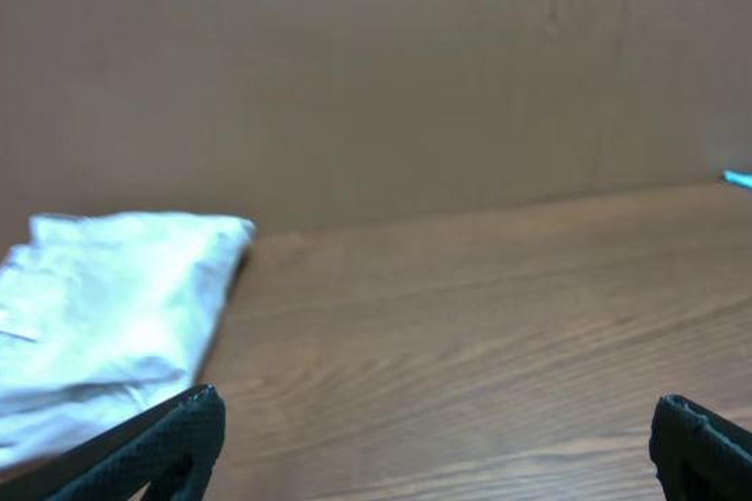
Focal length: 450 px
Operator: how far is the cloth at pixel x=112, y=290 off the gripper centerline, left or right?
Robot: 307 mm to the left
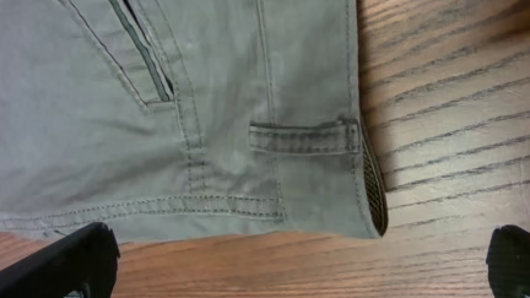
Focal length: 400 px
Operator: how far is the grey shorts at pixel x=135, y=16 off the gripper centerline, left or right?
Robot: 77 mm to the left
